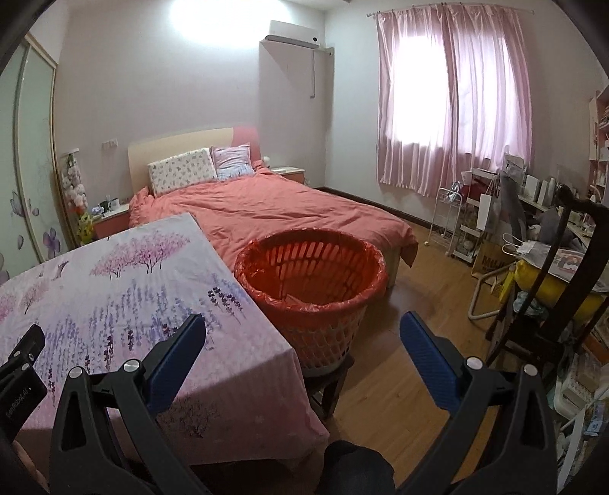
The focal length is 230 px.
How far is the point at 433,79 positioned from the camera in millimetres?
1632

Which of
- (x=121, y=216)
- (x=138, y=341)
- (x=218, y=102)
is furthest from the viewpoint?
(x=218, y=102)

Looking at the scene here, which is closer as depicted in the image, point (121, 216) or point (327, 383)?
point (327, 383)

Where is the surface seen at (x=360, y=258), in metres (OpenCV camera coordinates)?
(0.121, 0.023, 0.501)

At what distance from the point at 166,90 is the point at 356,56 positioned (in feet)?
7.643

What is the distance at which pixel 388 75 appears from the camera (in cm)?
201.5

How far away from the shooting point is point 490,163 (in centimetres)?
152.2

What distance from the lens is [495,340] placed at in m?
0.803

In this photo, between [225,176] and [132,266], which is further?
[225,176]

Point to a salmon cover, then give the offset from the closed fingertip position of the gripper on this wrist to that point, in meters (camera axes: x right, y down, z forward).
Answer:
(274, 206), offset (-0.192, -0.307, 1.370)

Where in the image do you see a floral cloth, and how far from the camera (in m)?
(114,289), 0.319 m

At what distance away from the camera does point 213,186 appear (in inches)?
79.23

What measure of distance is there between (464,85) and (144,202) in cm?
310.1

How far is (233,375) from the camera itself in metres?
0.213

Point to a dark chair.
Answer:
[563,289]

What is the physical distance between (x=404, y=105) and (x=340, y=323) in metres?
2.565

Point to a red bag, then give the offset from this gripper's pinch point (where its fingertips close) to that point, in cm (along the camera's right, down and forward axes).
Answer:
(312, 267), offset (2.0, 1.0, 45.2)

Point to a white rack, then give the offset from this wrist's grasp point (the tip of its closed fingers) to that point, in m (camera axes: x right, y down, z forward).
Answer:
(449, 217), offset (1.463, -0.344, 1.906)

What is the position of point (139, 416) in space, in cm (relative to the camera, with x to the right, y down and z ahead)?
(-4.4, 4.5, 3.9)

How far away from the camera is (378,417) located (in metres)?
0.734

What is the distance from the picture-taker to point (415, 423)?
677 mm

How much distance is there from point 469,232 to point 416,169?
0.929 m
